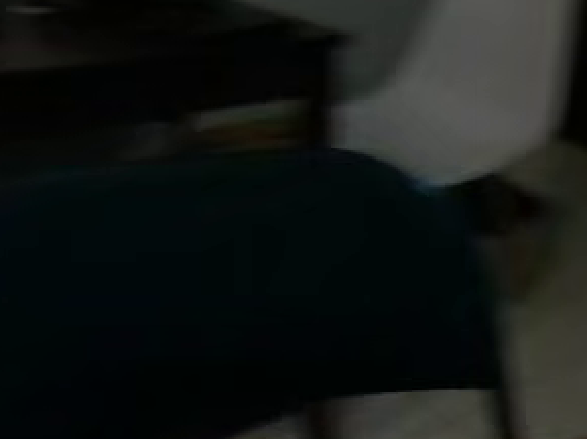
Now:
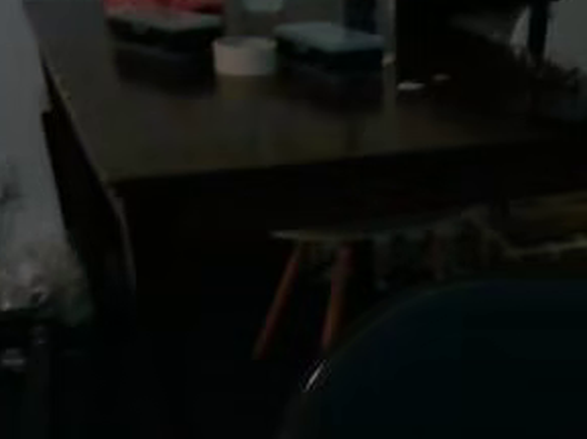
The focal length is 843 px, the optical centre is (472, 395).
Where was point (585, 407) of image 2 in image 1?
[200, 285]
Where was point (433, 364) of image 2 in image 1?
[33, 258]
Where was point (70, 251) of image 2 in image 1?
out of view
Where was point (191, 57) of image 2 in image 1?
out of view
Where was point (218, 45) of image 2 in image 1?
out of view
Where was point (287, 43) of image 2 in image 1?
out of view
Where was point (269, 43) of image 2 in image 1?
out of view
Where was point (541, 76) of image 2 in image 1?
out of view
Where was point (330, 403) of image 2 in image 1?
out of view
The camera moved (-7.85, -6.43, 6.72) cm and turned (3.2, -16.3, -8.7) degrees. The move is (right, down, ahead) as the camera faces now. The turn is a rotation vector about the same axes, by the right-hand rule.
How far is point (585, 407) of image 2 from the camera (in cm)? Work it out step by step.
Same point in image 1: (200, 285)
Lens distortion: small
Without the rotation = (200, 285) rotated by (-3.2, 16.3, 8.7) degrees = (464, 317)
Disparity in x = 464 − 585 = -121 px
Pixels from centre = 464 − 472 = -8 px
Depth = (focal length × move right − pixels from centre × move ahead) ÷ disparity = (843 × (-7.85) − (-8) × 6.72) ÷ (-121) = (-6617.55 − (-53.76)) ÷ (-121) = -6563.79 ÷ (-121) = 54.2 cm
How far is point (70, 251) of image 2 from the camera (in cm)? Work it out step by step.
Same point in image 1: out of view, so can't triangulate
Depth ≈ 167.4 cm
